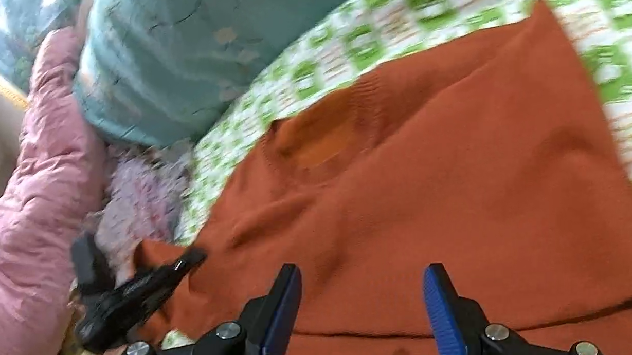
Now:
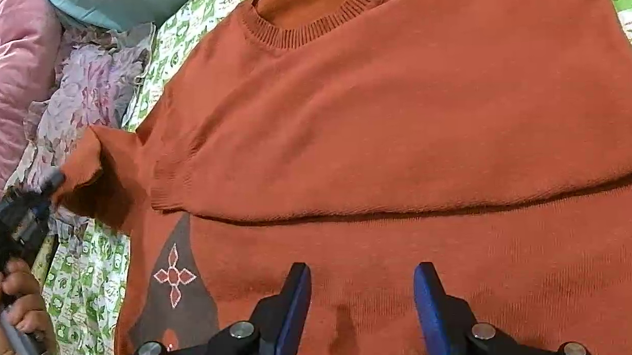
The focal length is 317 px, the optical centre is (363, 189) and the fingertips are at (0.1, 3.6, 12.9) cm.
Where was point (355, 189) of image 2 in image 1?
[373, 317]
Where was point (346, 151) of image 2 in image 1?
[364, 286]
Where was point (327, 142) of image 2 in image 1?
[348, 278]
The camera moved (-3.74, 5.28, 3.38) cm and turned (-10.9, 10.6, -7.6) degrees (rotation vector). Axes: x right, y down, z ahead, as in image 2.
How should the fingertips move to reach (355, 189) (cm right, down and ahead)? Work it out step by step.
In image 1: (373, 317)
Lens distortion: too large to triangulate
Depth ≈ 17.9 cm
Right of the camera = (x - centre x) × depth / focal length = (355 - 363) × 17.9 / 317 = -0.5 cm
Down from the camera = (y - centre y) × depth / focal length = (189 - 189) × 17.9 / 317 = 0.0 cm
Offset = (right, down, depth) - fingertips = (-0.5, 0.0, 17.9) - (0.1, 3.6, 12.9) = (-0.6, -3.6, 5.0) cm
If I closed now, would that point be between the fingertips? no
